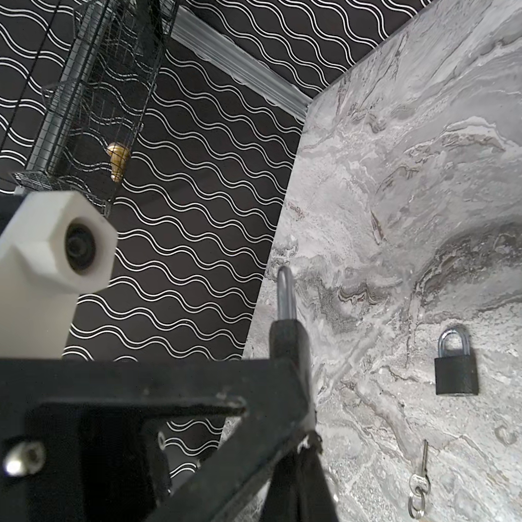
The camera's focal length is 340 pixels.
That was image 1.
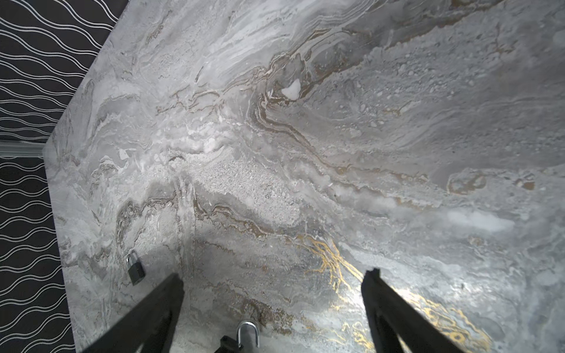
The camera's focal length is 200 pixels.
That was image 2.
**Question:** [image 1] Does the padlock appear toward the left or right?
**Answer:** right

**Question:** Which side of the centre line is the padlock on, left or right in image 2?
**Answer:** left

